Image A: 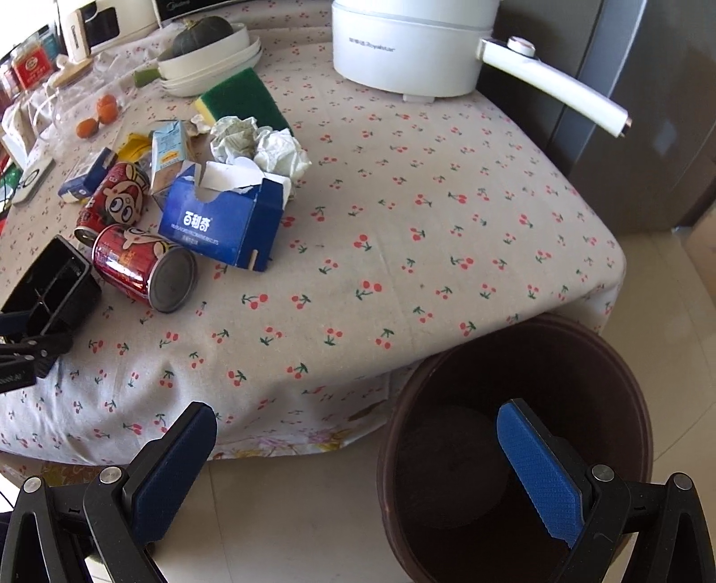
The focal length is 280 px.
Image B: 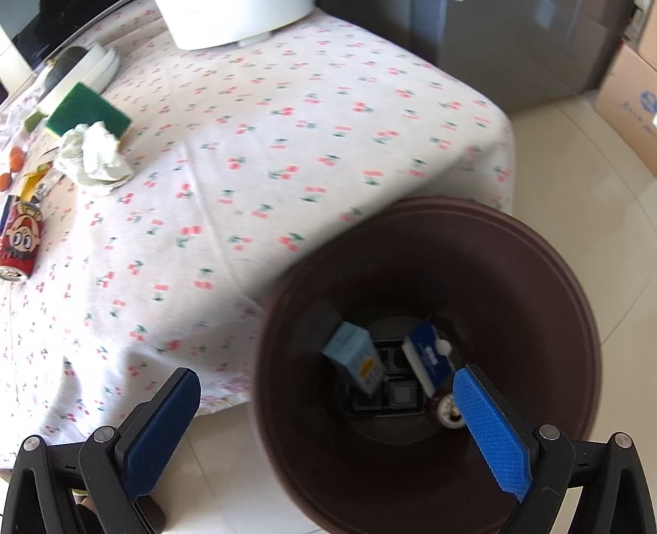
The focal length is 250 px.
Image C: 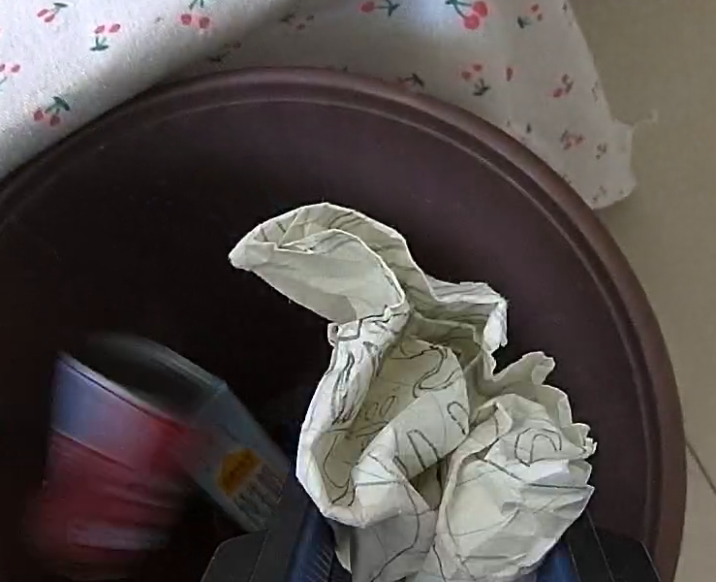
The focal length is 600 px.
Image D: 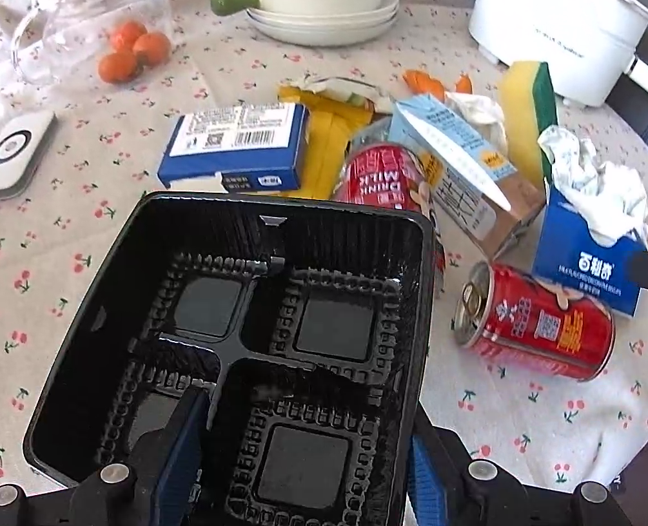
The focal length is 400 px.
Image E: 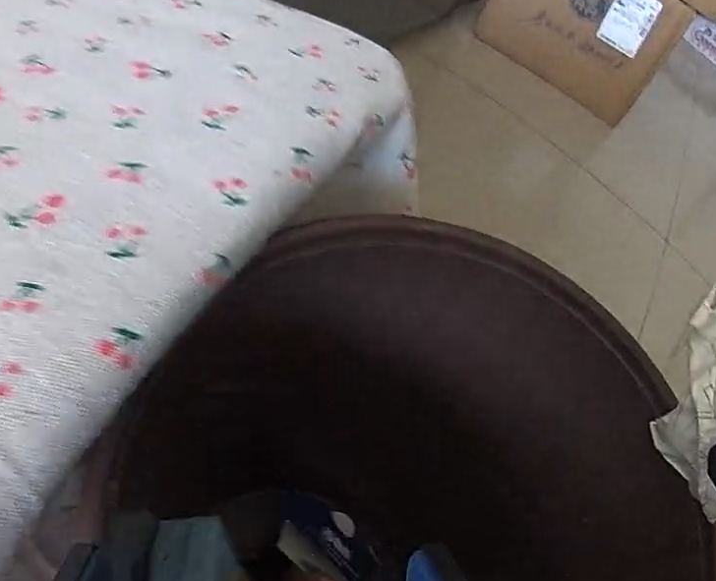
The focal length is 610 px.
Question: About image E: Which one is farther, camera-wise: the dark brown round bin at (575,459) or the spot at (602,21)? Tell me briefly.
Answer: The spot at (602,21), it's more distant.

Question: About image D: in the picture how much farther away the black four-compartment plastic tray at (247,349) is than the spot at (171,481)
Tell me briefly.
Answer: Around 4.9 centimetres, I think.

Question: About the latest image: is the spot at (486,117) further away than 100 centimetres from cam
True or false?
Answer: false

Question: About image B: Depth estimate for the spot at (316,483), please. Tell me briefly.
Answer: I'd say 17.4 centimetres.

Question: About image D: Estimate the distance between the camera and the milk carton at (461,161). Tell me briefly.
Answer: Close to 23.3 centimetres.

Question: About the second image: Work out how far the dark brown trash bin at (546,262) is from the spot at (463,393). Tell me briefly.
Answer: Around 14.9 centimetres, point to point.

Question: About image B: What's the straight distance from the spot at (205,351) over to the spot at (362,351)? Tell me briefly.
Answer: I get 16.5 centimetres.

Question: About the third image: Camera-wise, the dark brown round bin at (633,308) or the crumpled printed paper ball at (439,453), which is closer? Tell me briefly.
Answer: Pretty sure it's the crumpled printed paper ball.

